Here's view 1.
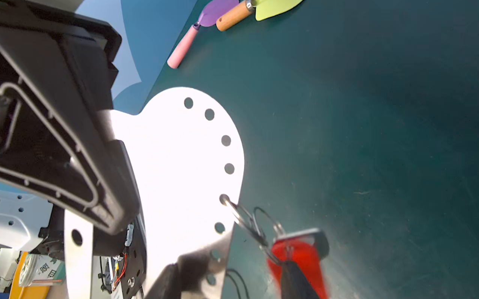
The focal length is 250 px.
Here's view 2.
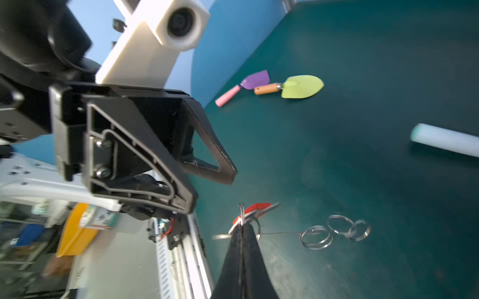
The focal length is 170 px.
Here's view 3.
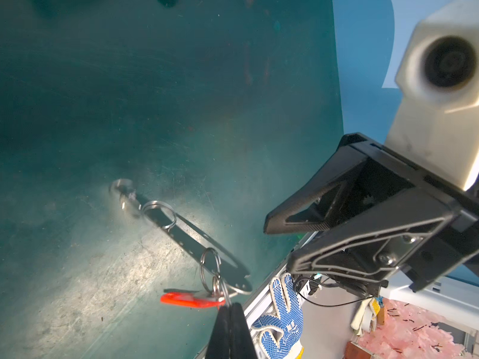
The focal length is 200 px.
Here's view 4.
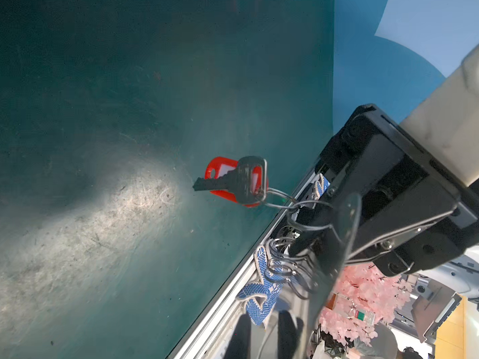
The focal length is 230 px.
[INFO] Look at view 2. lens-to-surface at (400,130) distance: 0.273 m
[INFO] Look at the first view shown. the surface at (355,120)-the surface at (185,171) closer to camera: the surface at (185,171)
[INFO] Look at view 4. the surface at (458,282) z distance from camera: 0.332 m
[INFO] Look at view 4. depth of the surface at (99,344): 0.223 m
